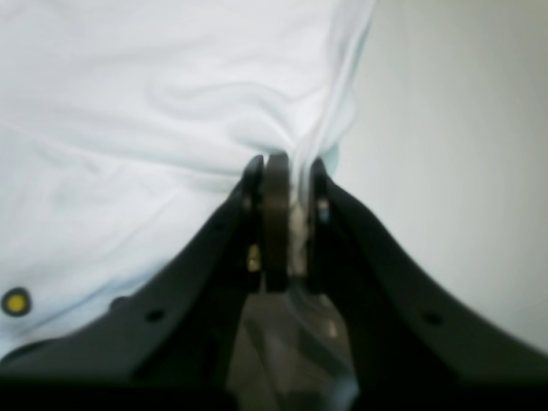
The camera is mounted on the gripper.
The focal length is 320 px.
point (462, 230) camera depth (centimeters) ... 14.0
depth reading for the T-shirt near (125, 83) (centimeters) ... 14.1
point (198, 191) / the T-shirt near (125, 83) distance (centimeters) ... 5.8
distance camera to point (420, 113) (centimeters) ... 14.9
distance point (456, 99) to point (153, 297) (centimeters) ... 15.7
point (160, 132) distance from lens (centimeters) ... 13.6
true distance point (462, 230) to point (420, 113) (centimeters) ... 5.8
